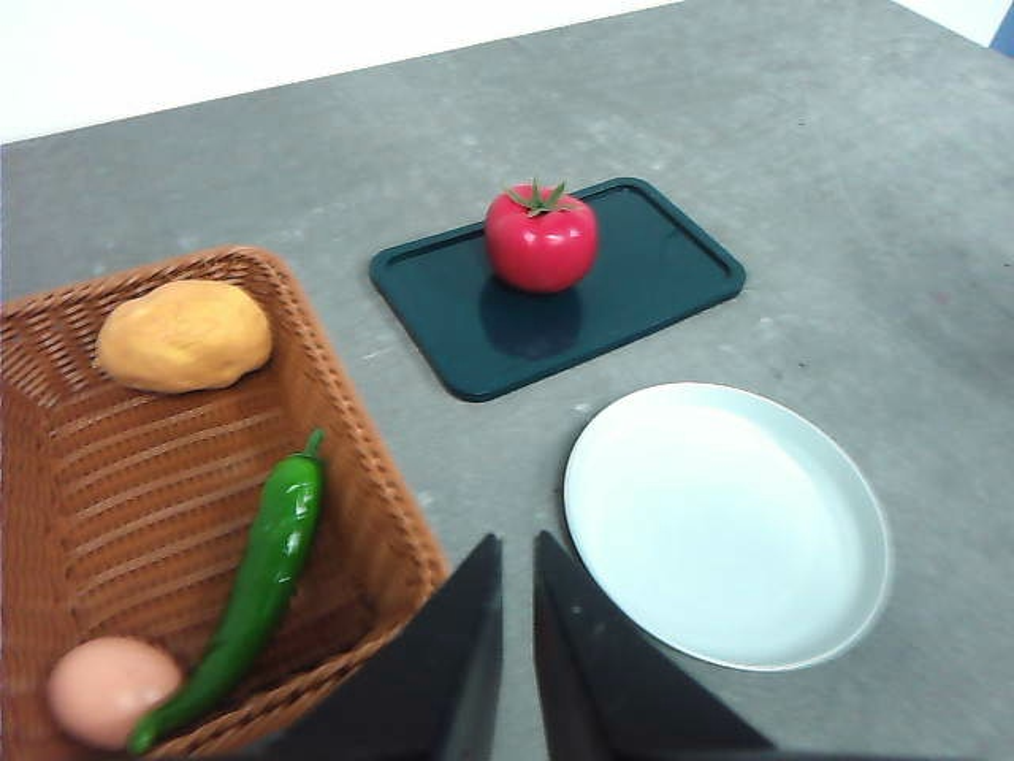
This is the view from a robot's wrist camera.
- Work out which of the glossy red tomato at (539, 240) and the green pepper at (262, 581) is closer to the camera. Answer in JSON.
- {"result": "green pepper"}
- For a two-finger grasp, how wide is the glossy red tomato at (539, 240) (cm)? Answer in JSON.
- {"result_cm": 8.1}
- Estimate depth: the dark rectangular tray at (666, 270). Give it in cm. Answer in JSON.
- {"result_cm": 57.8}
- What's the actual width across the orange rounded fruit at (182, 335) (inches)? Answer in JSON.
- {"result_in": 2.6}
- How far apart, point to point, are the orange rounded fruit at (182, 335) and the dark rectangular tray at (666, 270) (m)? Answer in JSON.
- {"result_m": 0.357}
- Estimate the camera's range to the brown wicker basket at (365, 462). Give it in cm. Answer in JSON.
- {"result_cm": 36.8}
